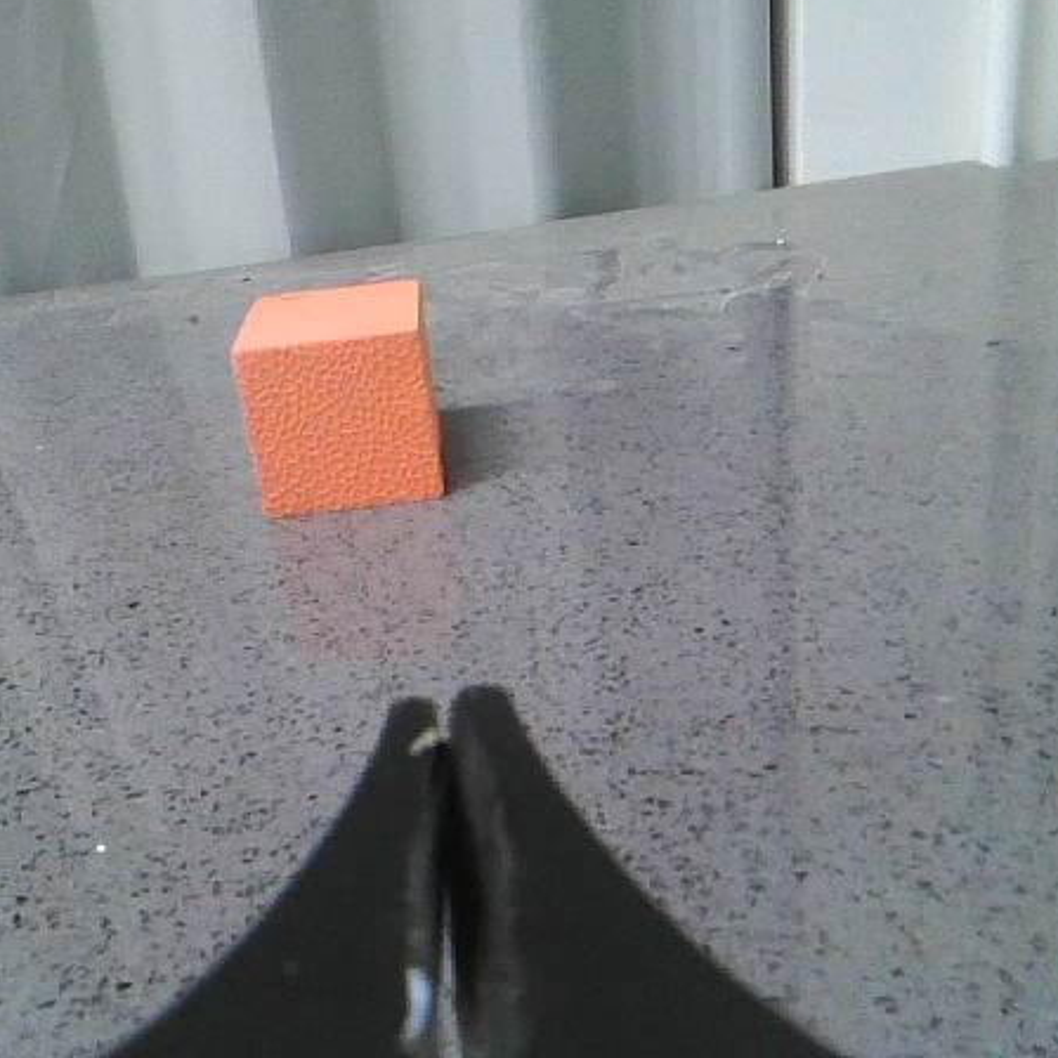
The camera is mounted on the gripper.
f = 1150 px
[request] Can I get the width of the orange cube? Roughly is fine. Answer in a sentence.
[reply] Side to side, the width of the orange cube is about 6cm.
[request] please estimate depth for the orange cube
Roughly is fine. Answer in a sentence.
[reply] The camera sees the orange cube at a depth of 35cm.
